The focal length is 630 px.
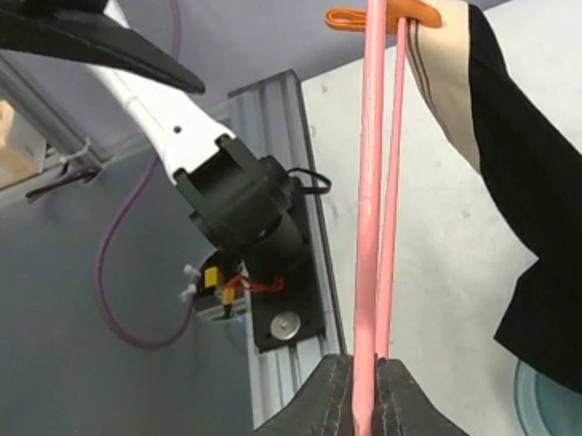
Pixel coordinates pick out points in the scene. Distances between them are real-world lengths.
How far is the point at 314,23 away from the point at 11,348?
1.666 ft

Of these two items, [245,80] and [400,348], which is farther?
[245,80]

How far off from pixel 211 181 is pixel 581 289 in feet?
0.989

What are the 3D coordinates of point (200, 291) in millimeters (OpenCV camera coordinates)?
(-90, 75, 648)

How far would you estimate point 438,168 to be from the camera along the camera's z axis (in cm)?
63.0

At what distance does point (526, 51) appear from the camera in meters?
0.678

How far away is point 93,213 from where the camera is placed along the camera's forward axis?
2.677 ft

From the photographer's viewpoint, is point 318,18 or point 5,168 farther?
point 5,168

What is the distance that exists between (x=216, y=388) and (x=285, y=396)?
0.073 m

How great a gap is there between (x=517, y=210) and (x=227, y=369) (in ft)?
1.092

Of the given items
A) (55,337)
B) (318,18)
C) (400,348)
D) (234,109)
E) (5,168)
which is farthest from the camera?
(5,168)

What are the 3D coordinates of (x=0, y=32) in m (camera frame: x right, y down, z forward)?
(-0.130, -0.083, 0.309)

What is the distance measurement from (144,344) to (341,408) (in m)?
0.576

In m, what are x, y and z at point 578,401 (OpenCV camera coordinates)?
(0.208, 0.133, 0.427)

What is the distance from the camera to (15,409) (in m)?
0.669

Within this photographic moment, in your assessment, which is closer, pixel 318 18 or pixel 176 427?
pixel 176 427

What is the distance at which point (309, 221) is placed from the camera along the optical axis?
2.126ft

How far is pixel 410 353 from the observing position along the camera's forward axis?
51.9cm

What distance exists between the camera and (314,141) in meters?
0.730

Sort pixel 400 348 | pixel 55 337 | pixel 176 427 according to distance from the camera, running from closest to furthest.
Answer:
1. pixel 400 348
2. pixel 176 427
3. pixel 55 337

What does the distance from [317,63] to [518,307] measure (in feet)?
1.593

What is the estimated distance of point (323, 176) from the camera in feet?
2.233

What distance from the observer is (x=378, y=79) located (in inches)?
5.29
